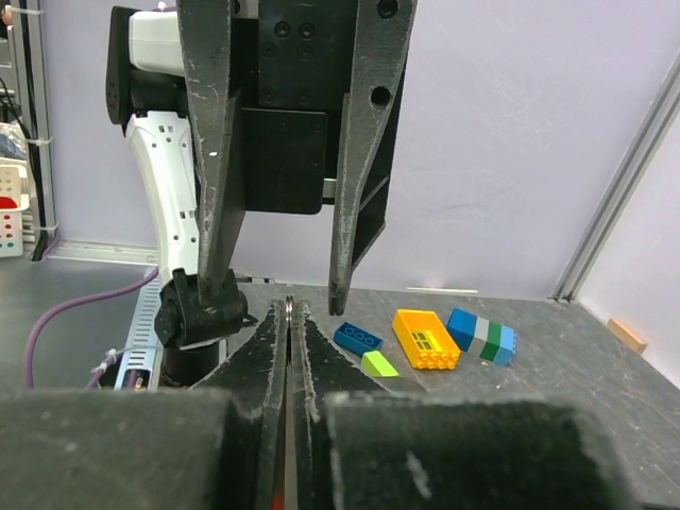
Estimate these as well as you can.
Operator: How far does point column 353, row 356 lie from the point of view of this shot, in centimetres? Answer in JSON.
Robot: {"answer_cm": 64.7}
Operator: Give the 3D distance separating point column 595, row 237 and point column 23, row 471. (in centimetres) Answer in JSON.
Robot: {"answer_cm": 105.6}
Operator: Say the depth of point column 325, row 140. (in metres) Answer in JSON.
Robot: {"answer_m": 0.204}
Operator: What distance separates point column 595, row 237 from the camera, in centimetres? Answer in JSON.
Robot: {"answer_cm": 94.7}
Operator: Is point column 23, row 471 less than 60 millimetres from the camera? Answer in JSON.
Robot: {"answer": true}
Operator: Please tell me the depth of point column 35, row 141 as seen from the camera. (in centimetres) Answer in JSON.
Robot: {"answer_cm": 62.6}
